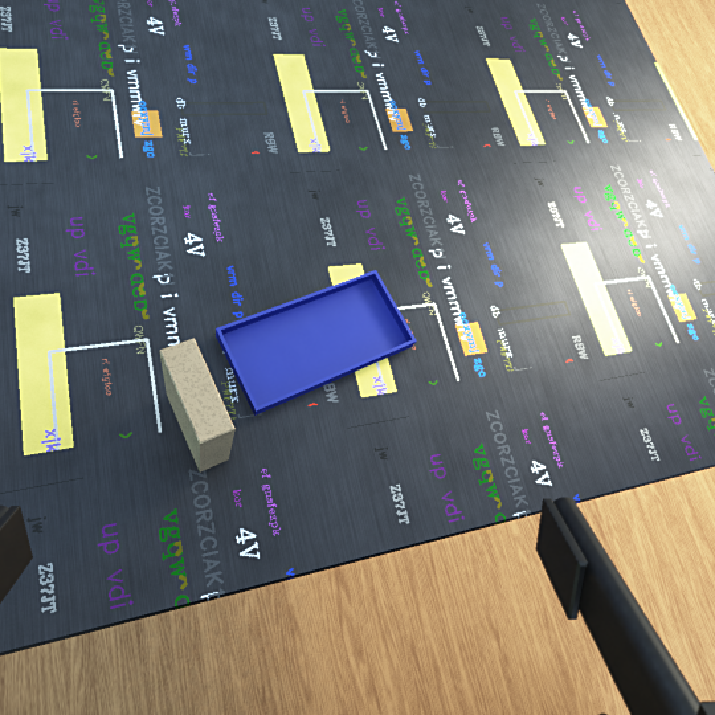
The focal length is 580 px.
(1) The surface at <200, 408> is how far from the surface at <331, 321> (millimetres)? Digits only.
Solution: 160
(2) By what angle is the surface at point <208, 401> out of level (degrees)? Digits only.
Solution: 0
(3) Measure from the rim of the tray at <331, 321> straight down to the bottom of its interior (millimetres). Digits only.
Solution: 10
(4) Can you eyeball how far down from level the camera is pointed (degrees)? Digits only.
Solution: 64
